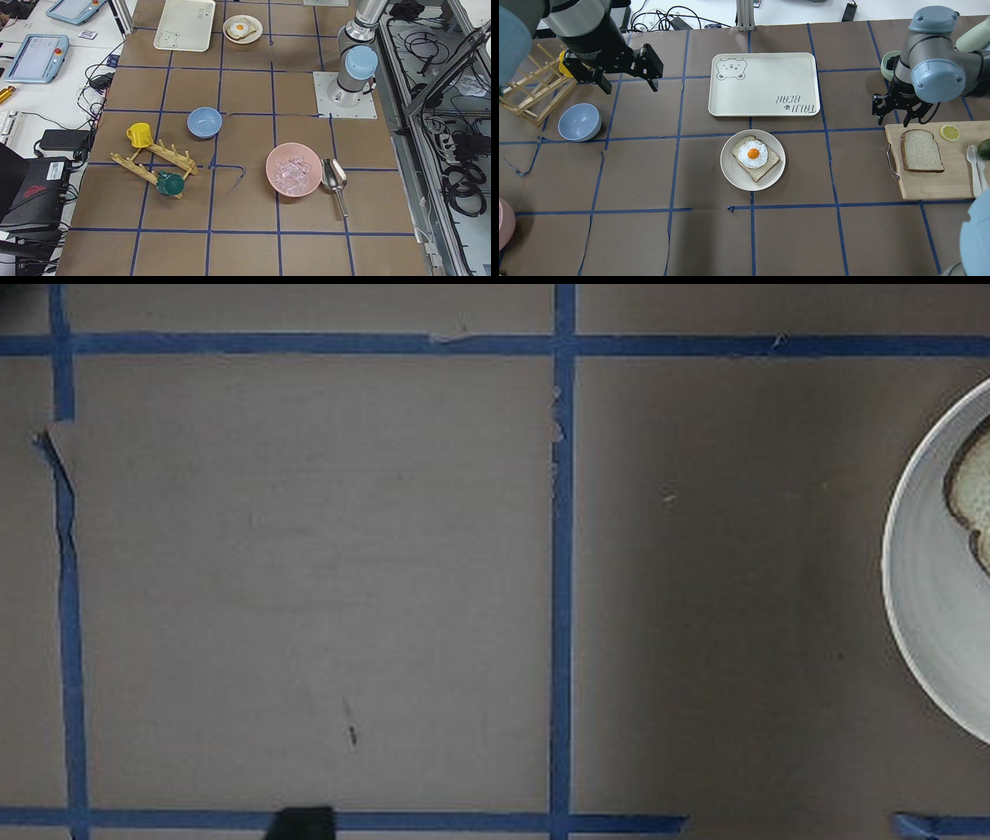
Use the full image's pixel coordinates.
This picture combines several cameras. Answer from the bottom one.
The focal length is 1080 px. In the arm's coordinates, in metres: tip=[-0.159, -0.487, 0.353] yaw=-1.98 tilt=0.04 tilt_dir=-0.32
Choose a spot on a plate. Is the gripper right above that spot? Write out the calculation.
Plate: at (940, 654)
Where the gripper would land: (607, 510)
Error right in the image: about 0.157 m
Error up in the image: about -0.070 m
Image right, in the arm's axes = (cos(yaw), sin(yaw)) = (cos(-1.98), sin(-1.98)) = (-0.398, -0.917)
Image up, in the arm's axes = (-sin(yaw), cos(yaw)) = (0.917, -0.398)
Move = error right * image right + error up * image up = 0.157 * (-0.398, -0.917) + (-0.070) * (0.917, -0.398) = (-0.127, -0.116) m
New position = tip + move = (-0.159, -0.487) + (-0.127, -0.116) = (-0.286, -0.603) m
Distance to move = sqrt((-0.127)^2 + (-0.116)^2) = 0.172 m
Lined up (within 0.02 m)? 0.172 >= 0.02, so no
